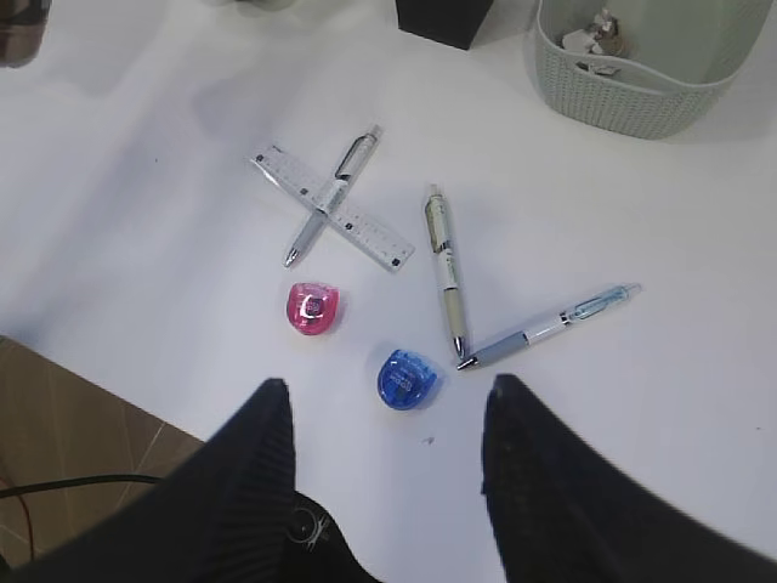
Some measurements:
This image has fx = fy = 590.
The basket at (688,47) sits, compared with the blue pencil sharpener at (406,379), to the right in the photo.
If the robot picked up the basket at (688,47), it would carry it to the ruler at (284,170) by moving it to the left in the frame.
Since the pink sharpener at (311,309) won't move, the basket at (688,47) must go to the left in the image to meet it.
